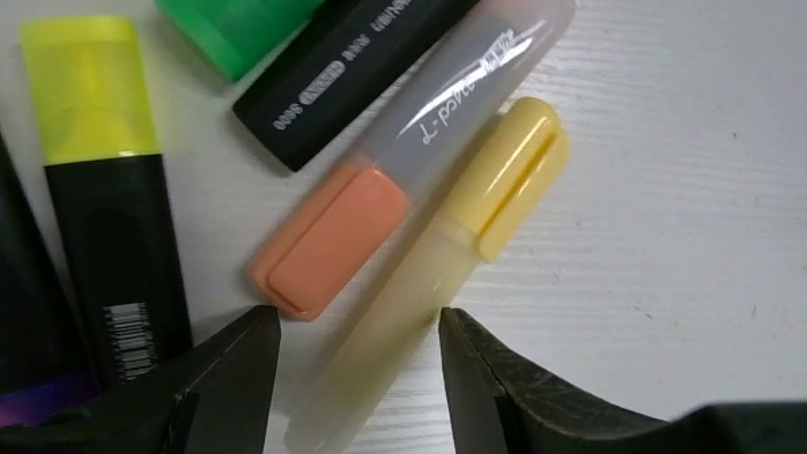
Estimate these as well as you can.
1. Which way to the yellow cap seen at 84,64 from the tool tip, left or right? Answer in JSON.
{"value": "left"}
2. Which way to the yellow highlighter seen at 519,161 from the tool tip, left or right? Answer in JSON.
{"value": "right"}
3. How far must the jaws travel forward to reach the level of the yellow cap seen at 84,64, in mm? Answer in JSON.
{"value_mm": 30}
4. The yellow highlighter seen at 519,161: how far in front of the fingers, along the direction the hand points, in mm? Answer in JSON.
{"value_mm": 31}
